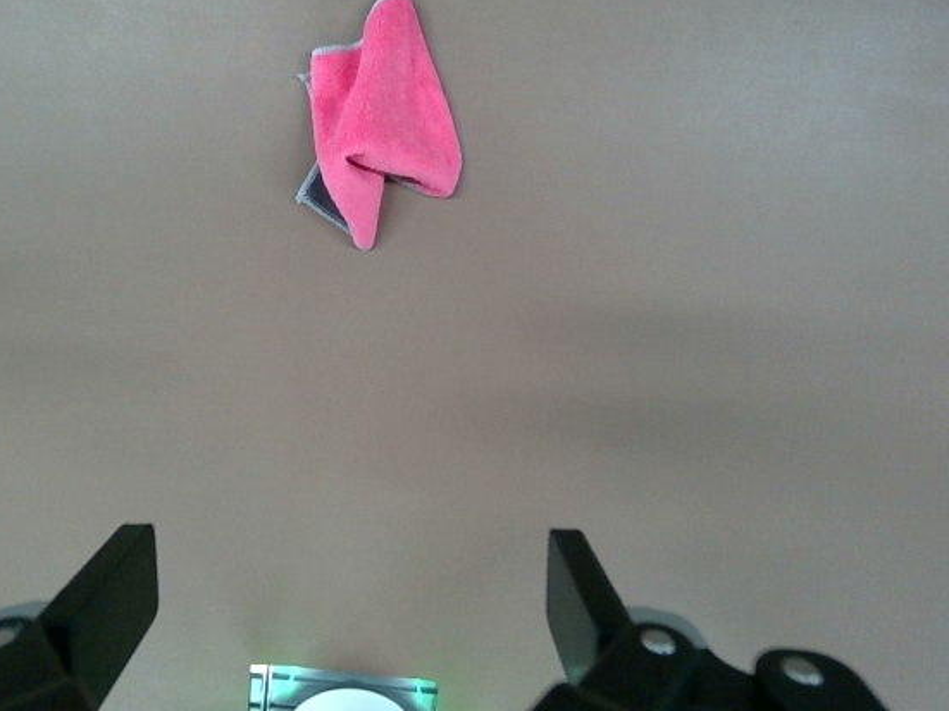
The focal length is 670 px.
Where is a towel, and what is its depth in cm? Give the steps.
Location: (384, 126)
Opposite edges: (314, 142), (445, 97)
Size in pixels = sqrt((445 - 314)**2 + (142 - 97)**2) = 139 px
Real size ~ 11.5 cm
Distance = focal length * real size / size in pixels = 670 * 11.5 / 139 = 55.4 cm
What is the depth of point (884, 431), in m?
0.622
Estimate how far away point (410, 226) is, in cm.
57.8
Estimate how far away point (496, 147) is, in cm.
56.1
